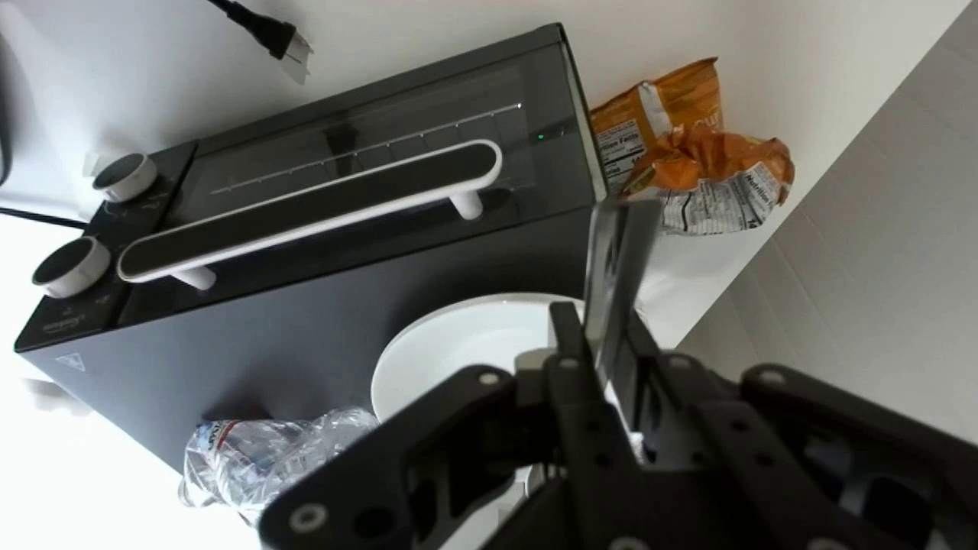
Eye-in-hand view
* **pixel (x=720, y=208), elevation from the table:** 8.3 cm
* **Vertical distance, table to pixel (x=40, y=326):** 19.2 cm
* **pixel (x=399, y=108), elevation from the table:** 6.2 cm
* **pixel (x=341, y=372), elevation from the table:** 20.9 cm
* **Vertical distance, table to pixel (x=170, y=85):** 0.0 cm
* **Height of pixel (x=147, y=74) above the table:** 0.0 cm
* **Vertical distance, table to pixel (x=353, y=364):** 20.8 cm
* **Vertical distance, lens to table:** 42.0 cm
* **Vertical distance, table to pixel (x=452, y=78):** 4.7 cm
